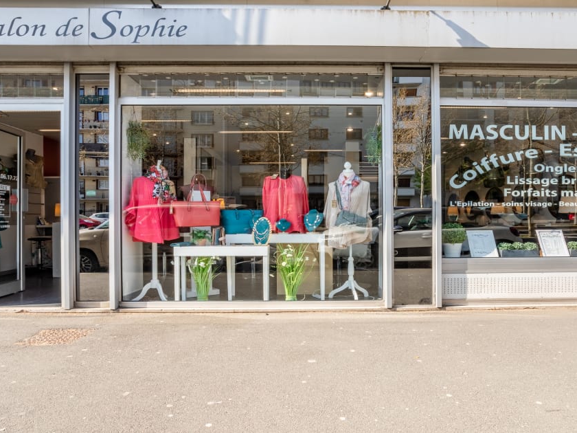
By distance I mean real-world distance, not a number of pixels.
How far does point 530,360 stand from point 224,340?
9.42 feet

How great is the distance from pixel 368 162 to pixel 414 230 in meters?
1.08

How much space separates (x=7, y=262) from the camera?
24.3 ft

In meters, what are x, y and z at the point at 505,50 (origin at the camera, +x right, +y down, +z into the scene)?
(2.59, -1.97, 5.36)

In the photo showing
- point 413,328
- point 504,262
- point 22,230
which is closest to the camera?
point 413,328

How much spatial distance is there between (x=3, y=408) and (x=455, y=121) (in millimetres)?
5582

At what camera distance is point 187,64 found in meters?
6.04

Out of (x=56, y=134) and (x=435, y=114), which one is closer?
(x=435, y=114)

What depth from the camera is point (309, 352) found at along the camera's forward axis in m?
4.31

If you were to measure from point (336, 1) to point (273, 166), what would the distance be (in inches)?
89.6

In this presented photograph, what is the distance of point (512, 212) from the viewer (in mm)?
6295

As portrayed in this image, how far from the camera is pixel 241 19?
5.40m

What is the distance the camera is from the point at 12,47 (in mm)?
5629

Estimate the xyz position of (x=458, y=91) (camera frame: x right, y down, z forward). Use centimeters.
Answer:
(223, -163, 595)

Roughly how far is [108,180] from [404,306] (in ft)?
13.5

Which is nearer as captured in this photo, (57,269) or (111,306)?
(111,306)

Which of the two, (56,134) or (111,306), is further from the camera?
(56,134)

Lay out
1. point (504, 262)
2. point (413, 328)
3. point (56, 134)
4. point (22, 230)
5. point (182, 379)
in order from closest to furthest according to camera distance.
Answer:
point (182, 379)
point (413, 328)
point (504, 262)
point (22, 230)
point (56, 134)

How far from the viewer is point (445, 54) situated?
18.1 feet

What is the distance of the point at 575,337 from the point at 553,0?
13.9ft

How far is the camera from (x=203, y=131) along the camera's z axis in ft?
21.1

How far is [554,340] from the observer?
14.6 ft

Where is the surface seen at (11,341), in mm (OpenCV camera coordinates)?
(-2737, 1246, 4870)
